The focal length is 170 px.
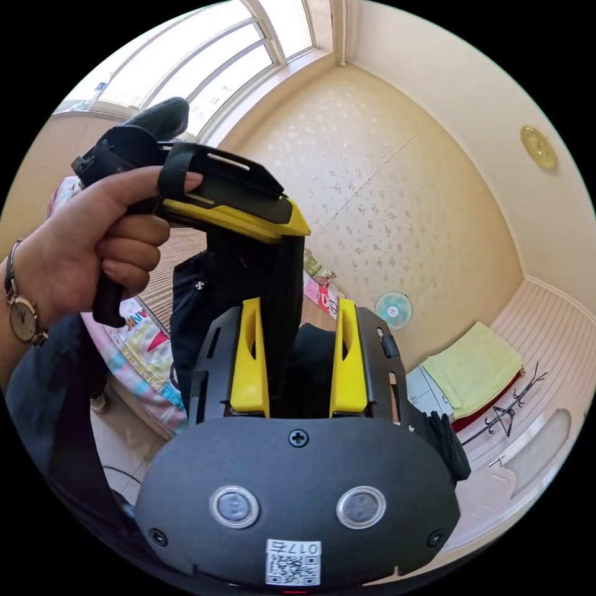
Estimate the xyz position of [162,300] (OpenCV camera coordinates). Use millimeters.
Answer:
(-454, -14, 486)

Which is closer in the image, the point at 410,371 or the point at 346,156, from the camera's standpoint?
the point at 346,156

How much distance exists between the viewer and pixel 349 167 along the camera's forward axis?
1681mm

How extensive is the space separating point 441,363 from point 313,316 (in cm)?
252.9

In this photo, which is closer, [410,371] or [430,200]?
[430,200]

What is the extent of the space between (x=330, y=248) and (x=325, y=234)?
17.9cm

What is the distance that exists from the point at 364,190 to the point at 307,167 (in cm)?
75.1

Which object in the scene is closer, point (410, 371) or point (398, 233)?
point (398, 233)

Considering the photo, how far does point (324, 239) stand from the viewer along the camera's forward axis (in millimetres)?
2094

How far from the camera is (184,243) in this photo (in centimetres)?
77.2

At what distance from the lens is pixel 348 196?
183.5 centimetres

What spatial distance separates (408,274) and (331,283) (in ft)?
3.54

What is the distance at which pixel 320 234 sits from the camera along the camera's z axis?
6.822 ft

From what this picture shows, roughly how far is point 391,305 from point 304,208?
5.177 feet

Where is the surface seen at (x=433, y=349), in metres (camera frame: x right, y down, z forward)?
(2.330, 0.769, 2.391)

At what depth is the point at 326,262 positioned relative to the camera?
2.20m

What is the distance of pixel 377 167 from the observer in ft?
5.32

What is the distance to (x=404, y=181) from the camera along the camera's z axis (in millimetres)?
1613

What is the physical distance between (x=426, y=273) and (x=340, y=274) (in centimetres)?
122.9

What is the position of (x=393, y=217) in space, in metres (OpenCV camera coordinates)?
(1.202, -1.088, 1.829)

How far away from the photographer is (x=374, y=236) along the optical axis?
6.459ft
